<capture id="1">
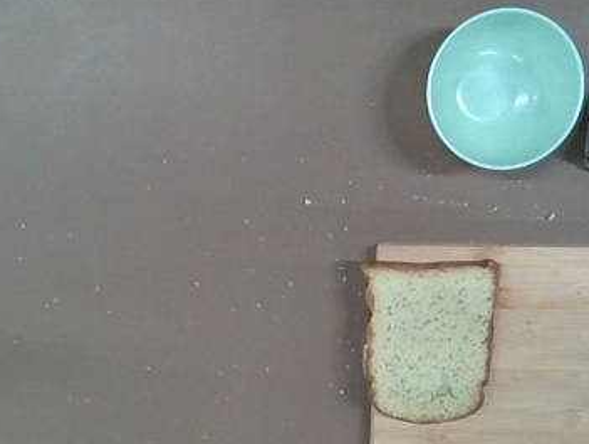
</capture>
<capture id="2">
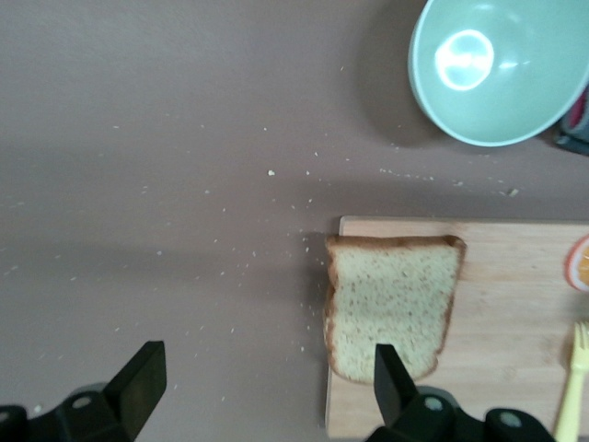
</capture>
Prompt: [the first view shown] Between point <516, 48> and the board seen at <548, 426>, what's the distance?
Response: ~33.0 centimeters

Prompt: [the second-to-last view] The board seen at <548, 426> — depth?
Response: ~57.2 centimeters

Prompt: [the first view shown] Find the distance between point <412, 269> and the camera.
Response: ~54.1 centimeters

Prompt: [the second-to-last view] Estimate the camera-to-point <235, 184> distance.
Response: ~56.4 centimeters

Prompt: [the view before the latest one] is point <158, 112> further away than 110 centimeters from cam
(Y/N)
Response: N

